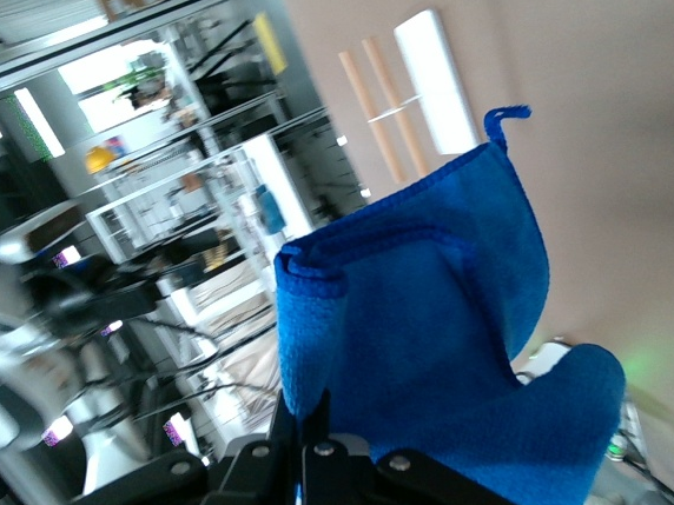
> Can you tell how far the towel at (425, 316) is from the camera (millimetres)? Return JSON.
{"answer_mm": 179}
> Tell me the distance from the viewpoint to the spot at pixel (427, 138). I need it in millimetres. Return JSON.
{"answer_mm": 874}
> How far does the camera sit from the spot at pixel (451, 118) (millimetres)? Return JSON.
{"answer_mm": 772}
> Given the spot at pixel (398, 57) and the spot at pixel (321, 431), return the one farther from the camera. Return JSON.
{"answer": "spot at pixel (398, 57)"}
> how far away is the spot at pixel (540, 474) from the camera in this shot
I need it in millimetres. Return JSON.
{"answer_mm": 155}
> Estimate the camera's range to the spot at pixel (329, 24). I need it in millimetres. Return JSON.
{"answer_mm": 998}
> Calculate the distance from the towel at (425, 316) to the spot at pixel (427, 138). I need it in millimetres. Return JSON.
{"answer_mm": 750}
